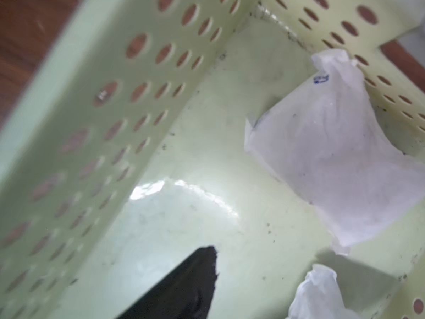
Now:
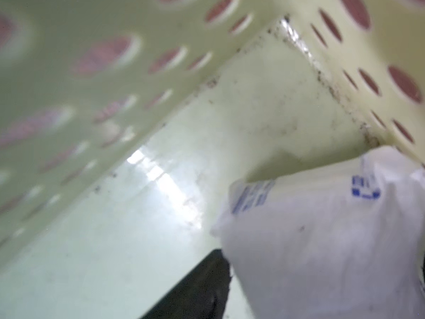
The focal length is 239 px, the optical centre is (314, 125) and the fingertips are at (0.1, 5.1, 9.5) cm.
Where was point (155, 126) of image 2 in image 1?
[191, 95]
